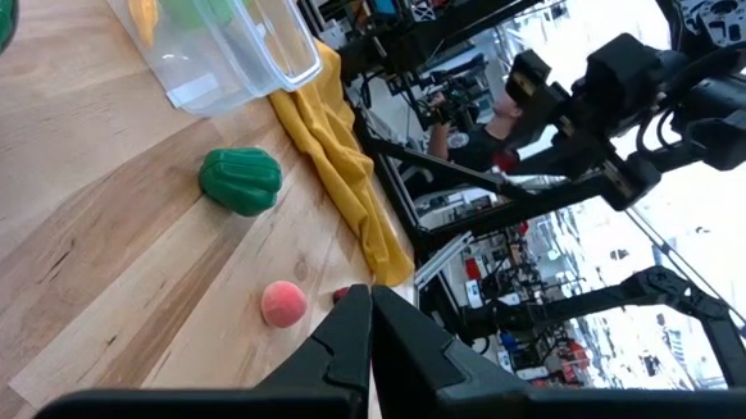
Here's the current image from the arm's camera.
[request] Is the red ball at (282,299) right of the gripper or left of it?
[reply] left
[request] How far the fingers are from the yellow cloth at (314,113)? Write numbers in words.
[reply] forty-three centimetres
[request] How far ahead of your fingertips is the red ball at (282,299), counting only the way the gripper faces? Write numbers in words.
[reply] seventeen centimetres
